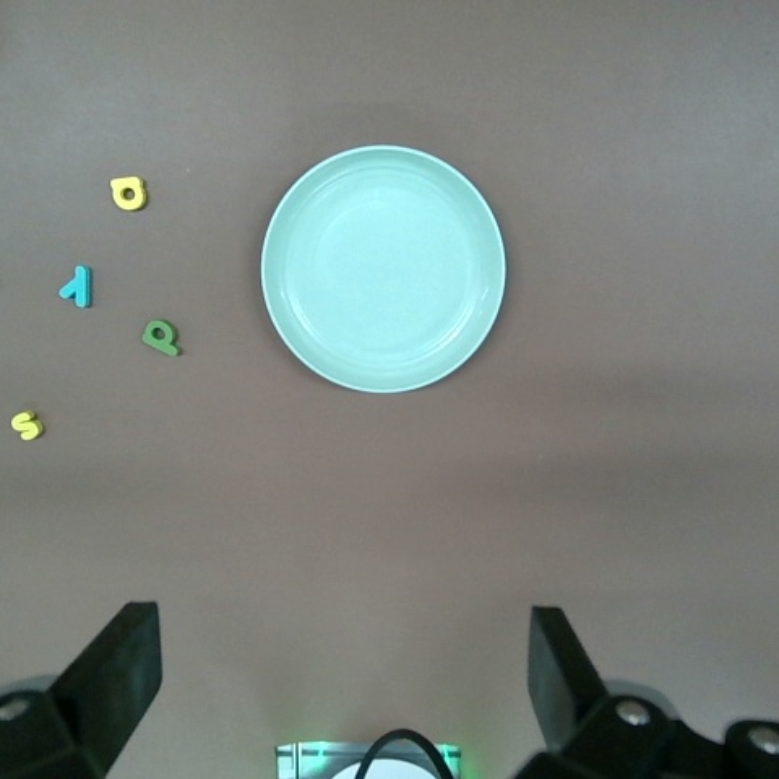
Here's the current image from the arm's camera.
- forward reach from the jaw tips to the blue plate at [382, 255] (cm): 38
